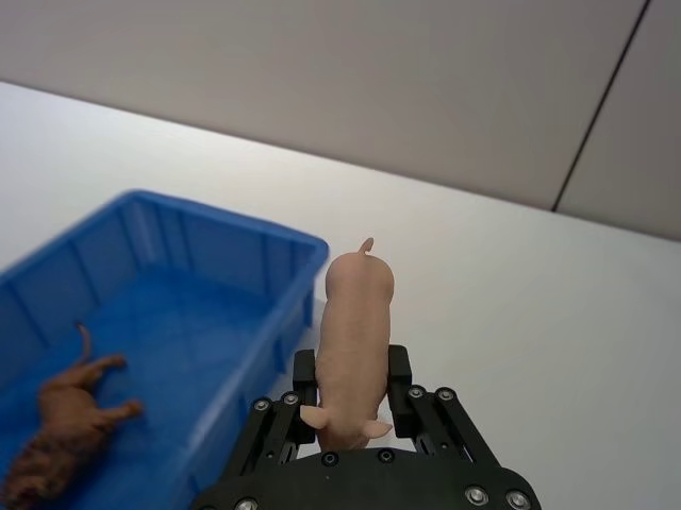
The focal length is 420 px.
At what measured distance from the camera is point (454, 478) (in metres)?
0.102

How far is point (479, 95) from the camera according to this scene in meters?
0.450

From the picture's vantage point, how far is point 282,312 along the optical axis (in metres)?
0.250

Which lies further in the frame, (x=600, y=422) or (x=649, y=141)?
(x=649, y=141)

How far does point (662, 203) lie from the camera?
442 millimetres

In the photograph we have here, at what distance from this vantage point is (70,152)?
1.736 ft

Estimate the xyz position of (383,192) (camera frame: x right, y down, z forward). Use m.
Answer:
(0.054, -0.074, 0.497)

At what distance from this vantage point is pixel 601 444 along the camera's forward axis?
27.1 cm

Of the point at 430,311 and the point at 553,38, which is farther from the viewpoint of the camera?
the point at 553,38

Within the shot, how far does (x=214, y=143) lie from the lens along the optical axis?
570 mm

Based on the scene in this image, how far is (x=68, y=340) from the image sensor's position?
302 mm

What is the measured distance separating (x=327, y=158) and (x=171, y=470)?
0.451 meters

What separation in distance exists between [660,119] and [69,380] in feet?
1.772

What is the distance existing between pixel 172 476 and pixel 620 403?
29.7cm

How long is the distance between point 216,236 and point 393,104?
0.925 ft

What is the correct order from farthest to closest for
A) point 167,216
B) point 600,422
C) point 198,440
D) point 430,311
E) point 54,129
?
point 54,129 → point 430,311 → point 167,216 → point 600,422 → point 198,440

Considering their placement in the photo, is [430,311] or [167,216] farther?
[430,311]

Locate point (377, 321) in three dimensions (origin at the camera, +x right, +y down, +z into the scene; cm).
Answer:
(1.5, 2.6, 16.5)

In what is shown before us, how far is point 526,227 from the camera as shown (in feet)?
1.502

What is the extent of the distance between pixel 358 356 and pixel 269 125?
18.84 inches

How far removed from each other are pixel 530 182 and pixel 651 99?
0.133 meters

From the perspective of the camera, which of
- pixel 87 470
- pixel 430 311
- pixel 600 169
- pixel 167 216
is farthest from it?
pixel 600 169

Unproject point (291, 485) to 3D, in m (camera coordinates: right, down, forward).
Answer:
(-0.012, 0.057, 0.103)
